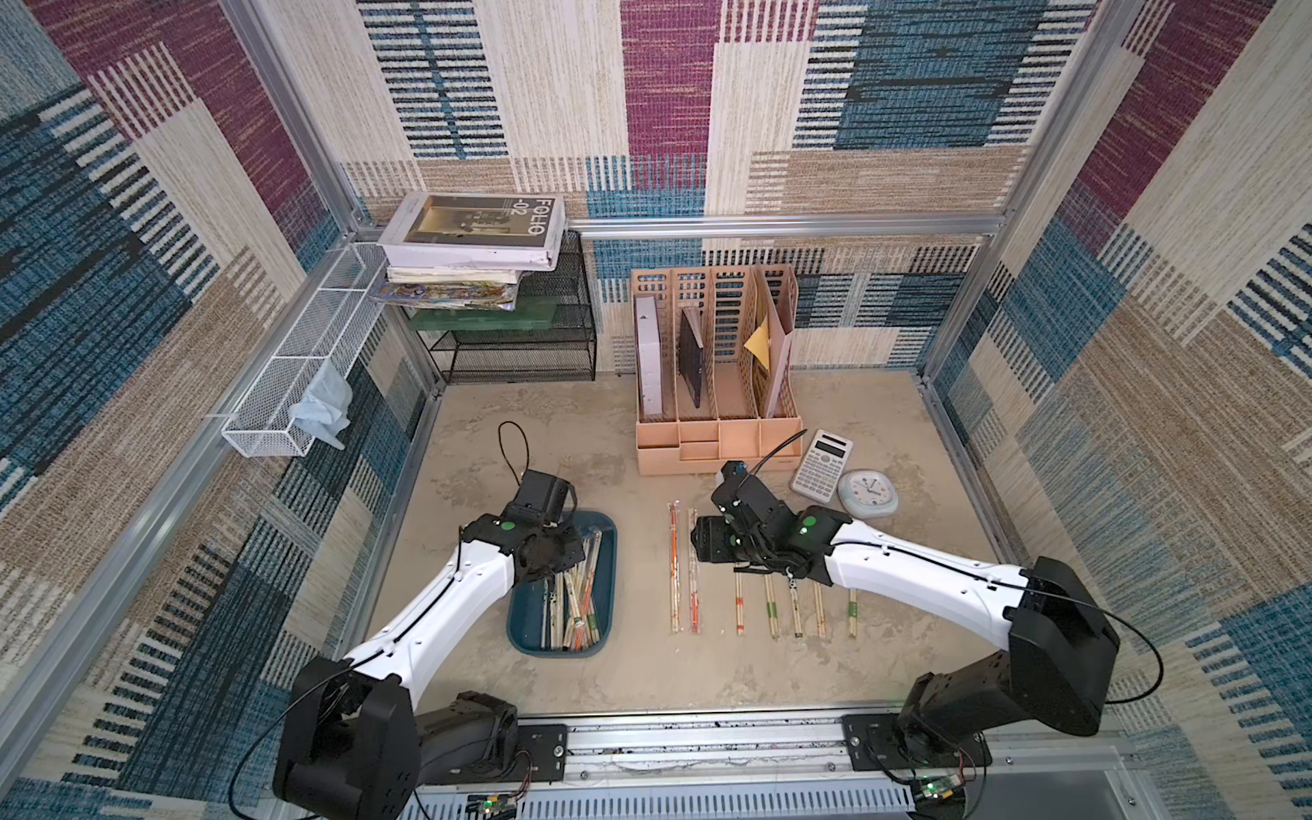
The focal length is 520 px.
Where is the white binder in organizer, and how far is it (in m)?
(649, 338), 1.009 m
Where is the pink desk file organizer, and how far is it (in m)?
(715, 379), 1.202 m
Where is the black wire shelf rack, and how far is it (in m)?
(547, 335), 1.180 m
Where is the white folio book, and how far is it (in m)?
(423, 230), 0.842 m
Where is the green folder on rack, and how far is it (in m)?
(523, 316), 0.970 m
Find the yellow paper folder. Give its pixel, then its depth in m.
(759, 345), 0.916 m
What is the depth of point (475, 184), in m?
0.90
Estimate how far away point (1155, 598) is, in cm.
70.7
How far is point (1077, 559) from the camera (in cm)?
83.7
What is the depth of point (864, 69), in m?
0.78
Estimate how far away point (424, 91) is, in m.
0.79
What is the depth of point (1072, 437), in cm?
84.8
